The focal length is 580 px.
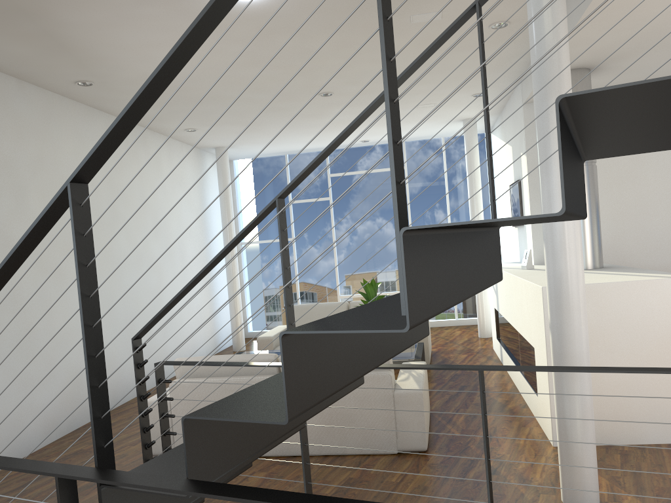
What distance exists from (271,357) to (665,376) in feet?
6.76

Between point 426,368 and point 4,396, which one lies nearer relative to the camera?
point 426,368

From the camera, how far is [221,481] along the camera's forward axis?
165 centimetres

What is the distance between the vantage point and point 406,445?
3108 millimetres

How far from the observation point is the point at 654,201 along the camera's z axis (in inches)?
178

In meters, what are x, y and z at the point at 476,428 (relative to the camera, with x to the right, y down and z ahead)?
(0.84, 0.96, 3.44)

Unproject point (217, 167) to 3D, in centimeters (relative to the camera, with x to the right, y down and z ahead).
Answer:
(-139, -116, 681)

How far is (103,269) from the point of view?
4619mm

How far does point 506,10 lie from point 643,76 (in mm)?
1610

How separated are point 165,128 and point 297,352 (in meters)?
4.98

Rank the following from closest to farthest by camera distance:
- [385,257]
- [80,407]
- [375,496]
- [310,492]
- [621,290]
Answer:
[310,492], [375,496], [621,290], [80,407], [385,257]

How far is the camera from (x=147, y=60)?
144 inches

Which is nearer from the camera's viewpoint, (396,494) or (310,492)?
(310,492)

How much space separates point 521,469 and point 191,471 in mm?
2086

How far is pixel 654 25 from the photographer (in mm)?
3165

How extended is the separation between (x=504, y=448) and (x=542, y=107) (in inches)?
69.8

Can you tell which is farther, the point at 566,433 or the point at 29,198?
the point at 29,198

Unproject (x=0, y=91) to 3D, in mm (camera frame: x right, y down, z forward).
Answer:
(-2091, -1097, 3632)

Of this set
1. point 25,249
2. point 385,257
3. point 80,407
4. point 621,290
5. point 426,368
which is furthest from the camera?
point 385,257

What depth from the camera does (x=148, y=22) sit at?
10.1 feet

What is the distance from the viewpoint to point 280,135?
20.9 ft

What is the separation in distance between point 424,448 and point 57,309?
266 cm

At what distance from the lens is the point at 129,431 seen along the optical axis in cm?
395
